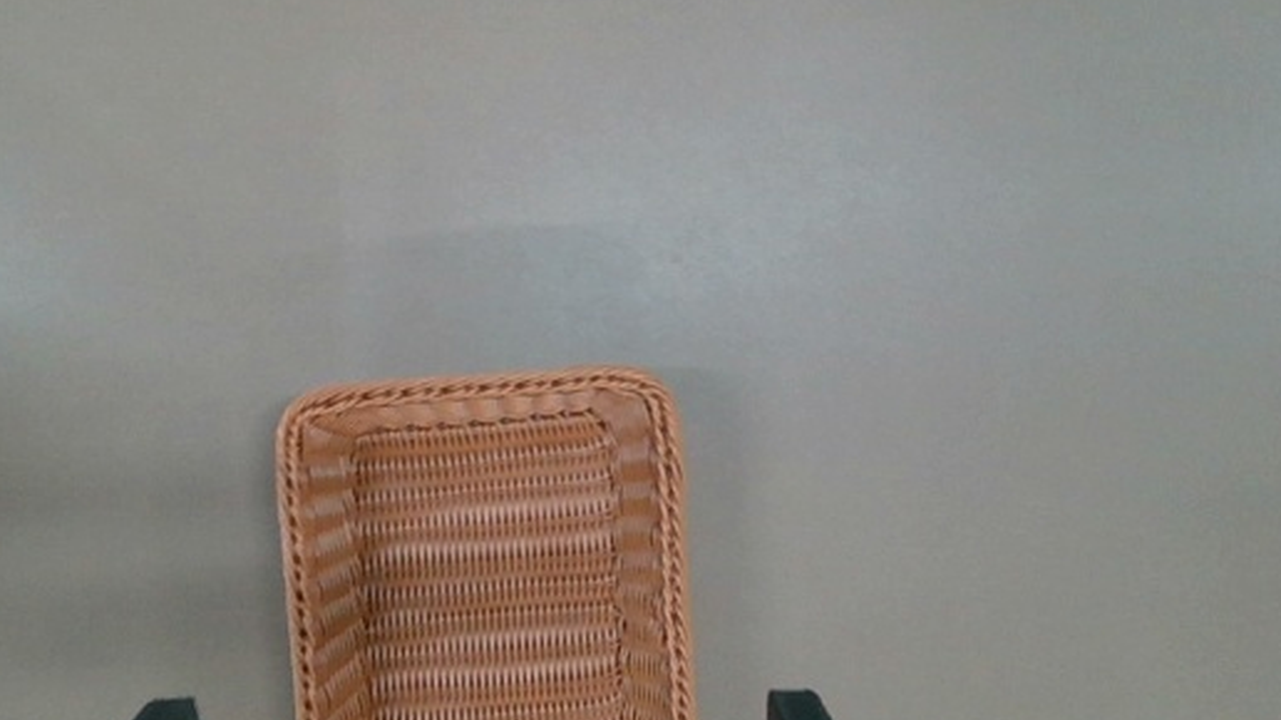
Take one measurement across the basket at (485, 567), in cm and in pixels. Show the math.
Real size ≈ 24.2 cm
Edge pixels: (295, 663), (686, 635)
Size in pixels = √((686 − 295)² + (663 − 635)²) = 392 px
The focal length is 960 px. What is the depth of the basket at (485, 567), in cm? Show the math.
Distance from the camera = focal length × real size ÷ size in pixels = 960 × 24.2 ÷ 392 = 59.3 cm
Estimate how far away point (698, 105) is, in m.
0.642
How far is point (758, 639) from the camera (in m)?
0.655
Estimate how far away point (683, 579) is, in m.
0.592
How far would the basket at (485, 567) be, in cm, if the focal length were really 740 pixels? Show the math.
Distance from the camera = focal length × real size ÷ size in pixels = 740 × 24.2 ÷ 392 = 45.7 cm
